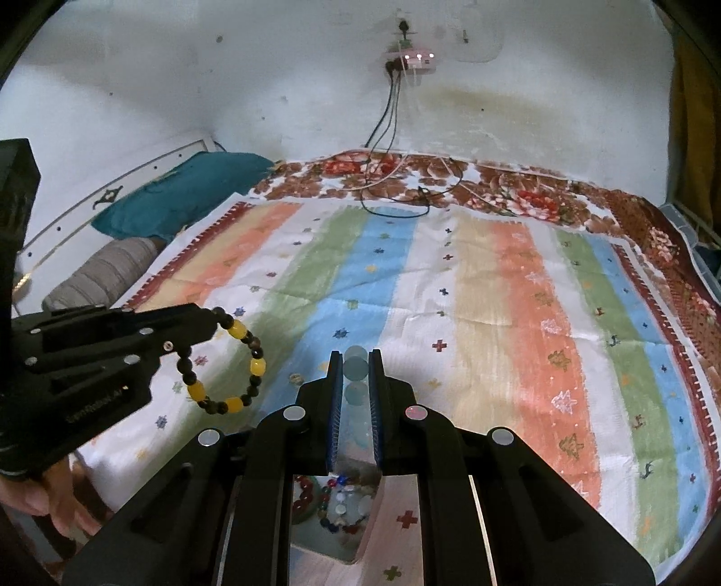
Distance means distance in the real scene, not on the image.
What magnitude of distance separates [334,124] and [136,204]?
777 millimetres

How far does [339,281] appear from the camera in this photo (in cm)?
49.5

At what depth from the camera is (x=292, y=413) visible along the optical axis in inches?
3.02

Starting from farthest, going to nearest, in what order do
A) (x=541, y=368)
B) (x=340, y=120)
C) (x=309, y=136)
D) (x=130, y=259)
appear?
(x=309, y=136), (x=340, y=120), (x=130, y=259), (x=541, y=368)

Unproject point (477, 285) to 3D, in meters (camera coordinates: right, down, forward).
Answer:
(0.208, -0.016, 0.458)

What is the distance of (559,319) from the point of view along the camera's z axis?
1.239 feet

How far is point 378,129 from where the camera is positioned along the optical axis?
2.911ft

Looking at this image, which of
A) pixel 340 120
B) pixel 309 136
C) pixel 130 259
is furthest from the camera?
pixel 309 136

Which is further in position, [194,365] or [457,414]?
[194,365]

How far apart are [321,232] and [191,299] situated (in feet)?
1.090

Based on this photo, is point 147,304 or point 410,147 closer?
point 147,304

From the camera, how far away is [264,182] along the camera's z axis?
93.8cm

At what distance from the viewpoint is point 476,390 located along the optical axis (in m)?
0.306

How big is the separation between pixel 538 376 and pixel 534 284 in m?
0.217

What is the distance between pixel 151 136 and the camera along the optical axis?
0.769 metres

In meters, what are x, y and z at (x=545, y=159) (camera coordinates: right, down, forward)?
(0.669, -0.486, 0.746)

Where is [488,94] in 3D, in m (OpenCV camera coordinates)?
(0.435, -0.674, 0.682)

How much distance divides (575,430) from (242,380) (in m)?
0.441

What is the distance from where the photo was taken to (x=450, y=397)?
30.3cm

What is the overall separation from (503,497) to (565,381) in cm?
35.9

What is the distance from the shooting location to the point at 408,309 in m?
0.423

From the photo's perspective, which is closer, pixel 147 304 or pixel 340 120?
pixel 147 304

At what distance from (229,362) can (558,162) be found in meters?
1.140
